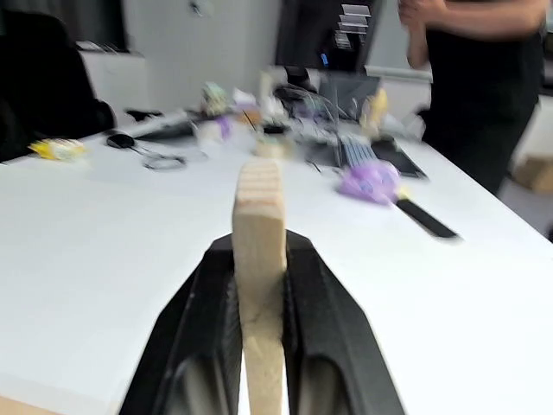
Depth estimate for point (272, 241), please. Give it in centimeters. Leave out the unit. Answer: 6.4
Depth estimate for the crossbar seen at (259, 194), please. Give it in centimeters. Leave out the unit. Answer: 6.4
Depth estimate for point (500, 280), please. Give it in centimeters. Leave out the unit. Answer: 38.2
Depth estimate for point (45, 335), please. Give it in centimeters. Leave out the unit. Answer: 25.4
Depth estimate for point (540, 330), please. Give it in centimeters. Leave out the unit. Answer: 30.8
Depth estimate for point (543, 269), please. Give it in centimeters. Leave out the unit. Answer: 41.3
